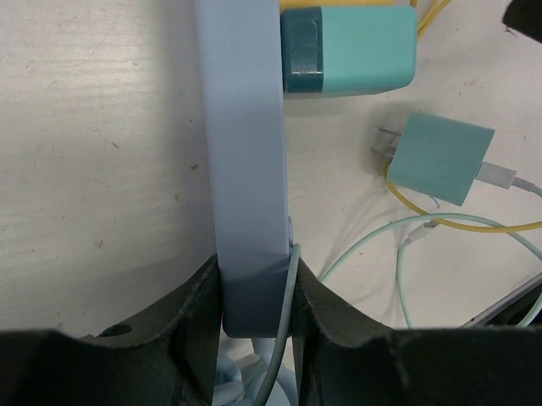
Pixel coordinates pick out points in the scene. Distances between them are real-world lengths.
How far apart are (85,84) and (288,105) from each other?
0.09 meters

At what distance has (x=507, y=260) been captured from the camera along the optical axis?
32.8 cm

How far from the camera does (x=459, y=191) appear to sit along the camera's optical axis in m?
0.17

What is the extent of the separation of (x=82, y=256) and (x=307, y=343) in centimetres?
9.7

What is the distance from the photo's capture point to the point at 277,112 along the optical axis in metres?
0.11

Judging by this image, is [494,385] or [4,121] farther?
[4,121]

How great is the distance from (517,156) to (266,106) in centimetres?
29.3

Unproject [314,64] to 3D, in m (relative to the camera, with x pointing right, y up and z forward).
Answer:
(0.012, 0.045, 0.106)

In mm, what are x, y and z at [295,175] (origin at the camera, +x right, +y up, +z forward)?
(10, 16, 176)

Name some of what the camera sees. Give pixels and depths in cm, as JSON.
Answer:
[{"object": "loose teal adapter", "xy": [445, 159], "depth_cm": 17.7}, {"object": "light blue power strip", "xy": [241, 169], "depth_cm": 11.3}]

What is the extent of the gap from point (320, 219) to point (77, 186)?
12.2 cm

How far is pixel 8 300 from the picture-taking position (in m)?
0.12

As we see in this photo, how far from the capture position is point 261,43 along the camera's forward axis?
0.338 feet

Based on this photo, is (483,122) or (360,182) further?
(483,122)

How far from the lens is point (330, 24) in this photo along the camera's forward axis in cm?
10.3

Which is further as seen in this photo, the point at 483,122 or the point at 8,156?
the point at 483,122

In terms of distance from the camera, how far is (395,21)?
0.341 feet

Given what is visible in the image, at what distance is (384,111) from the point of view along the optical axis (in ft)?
0.66
